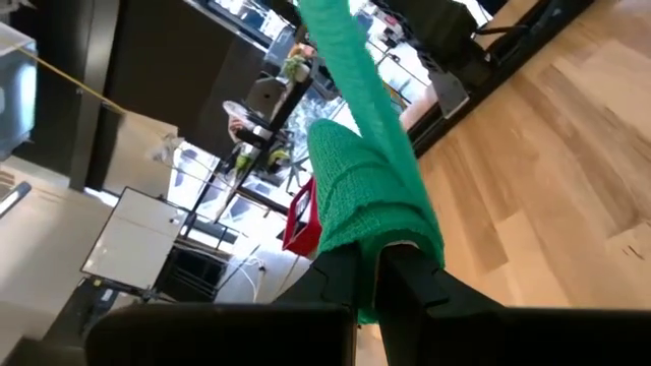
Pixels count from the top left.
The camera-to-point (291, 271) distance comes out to 2.95 meters.
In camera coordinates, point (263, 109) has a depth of 2.34 meters.
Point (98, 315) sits 2.84 meters from the camera.
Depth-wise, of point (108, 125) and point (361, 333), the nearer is point (361, 333).
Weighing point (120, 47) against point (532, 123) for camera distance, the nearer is point (532, 123).
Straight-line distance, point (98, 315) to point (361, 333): 3.21 meters.
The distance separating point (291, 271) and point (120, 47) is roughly 2.81 meters.
